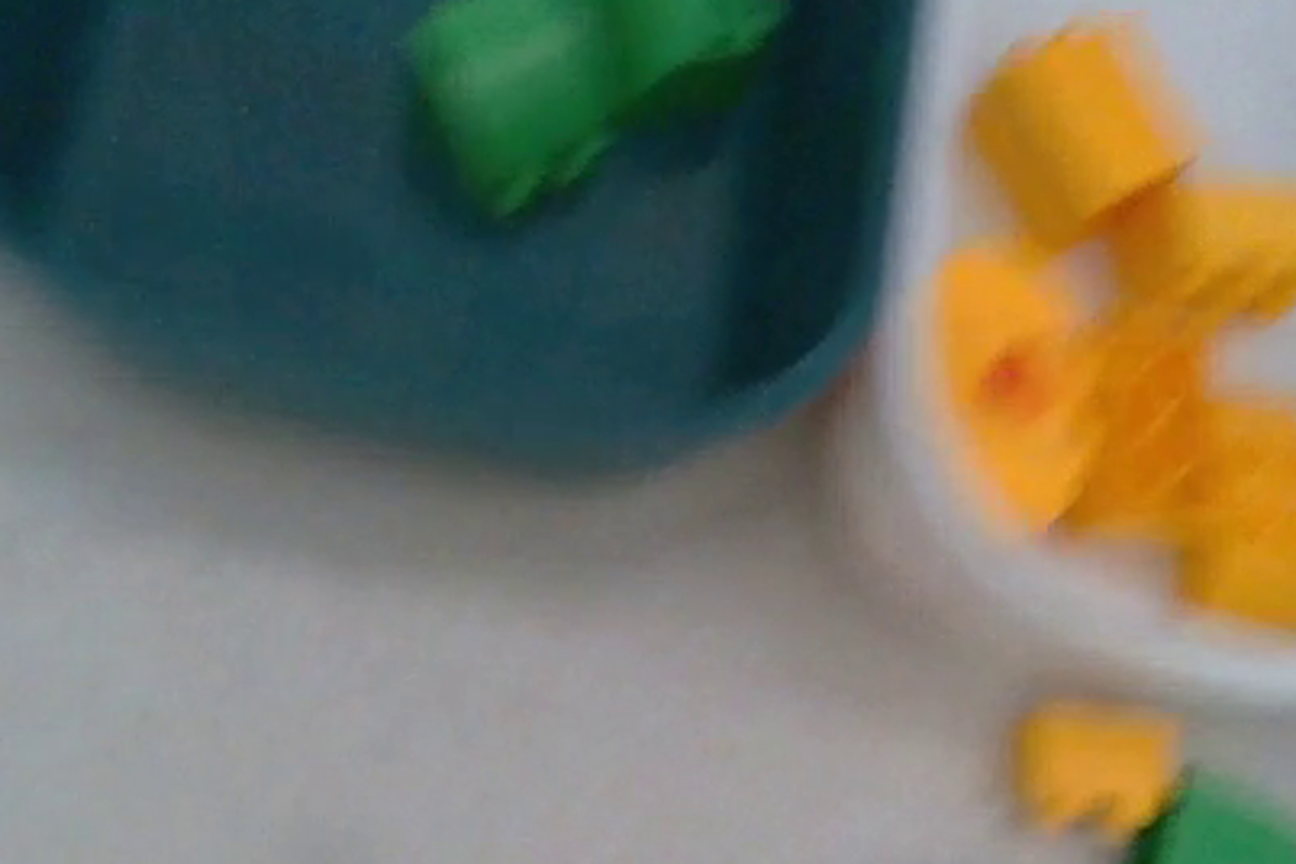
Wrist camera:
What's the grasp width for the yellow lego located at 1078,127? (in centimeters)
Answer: Around 4.3 centimeters
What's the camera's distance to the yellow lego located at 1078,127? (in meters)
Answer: Around 0.281 meters
